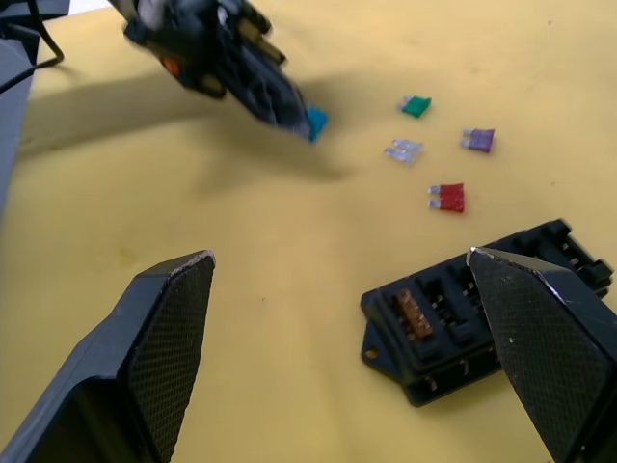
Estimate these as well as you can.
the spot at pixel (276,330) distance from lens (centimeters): 17.4
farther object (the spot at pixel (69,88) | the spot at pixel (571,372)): spot at pixel (69,88)
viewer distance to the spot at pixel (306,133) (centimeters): 22.4
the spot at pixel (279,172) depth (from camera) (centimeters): 23.5
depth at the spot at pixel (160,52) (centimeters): 20.7
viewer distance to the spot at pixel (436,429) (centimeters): 14.6
